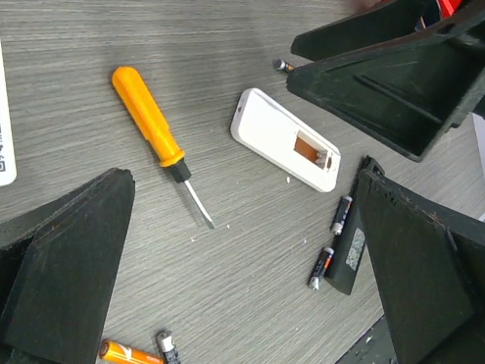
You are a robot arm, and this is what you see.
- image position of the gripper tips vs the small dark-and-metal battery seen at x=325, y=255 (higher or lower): higher
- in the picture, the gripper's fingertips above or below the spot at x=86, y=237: above
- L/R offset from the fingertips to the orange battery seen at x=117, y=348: 3.2 in to the left
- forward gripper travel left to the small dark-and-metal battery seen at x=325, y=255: 2.5 in
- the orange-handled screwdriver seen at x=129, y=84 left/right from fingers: 3.0 in to the left
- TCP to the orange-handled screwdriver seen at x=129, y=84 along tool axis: 4.1 in
